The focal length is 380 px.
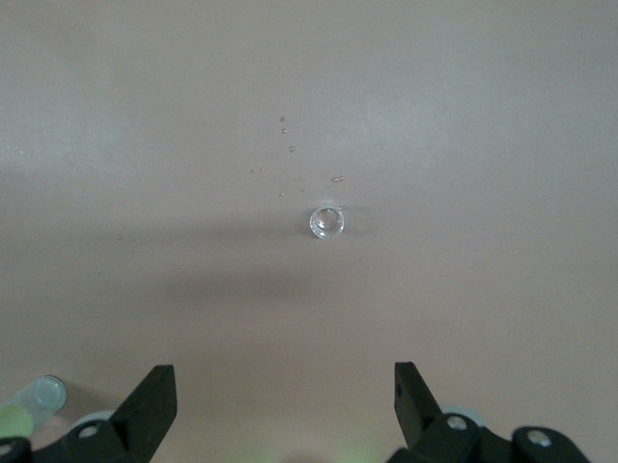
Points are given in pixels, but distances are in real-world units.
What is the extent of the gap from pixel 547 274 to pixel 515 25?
39.4cm

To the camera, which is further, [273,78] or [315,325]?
[315,325]

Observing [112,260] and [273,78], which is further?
[112,260]

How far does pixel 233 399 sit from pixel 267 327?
159mm

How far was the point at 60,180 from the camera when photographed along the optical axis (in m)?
0.630

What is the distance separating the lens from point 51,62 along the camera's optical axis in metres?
0.597

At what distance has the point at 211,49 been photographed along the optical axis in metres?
0.581

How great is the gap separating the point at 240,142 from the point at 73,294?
40.9cm

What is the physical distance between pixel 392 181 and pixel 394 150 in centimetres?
4.9

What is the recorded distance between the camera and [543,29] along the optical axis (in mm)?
553

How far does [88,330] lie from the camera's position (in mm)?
675

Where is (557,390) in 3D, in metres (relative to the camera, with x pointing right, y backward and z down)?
(0.431, -0.647, 0.275)

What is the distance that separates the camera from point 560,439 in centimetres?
9.5

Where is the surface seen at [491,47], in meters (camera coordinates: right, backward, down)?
(0.272, -0.561, -0.281)

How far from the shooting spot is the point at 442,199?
0.602 m

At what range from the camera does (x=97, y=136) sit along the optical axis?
0.614 meters

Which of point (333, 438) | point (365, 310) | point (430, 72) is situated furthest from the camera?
point (333, 438)

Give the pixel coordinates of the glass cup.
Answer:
[327, 223]
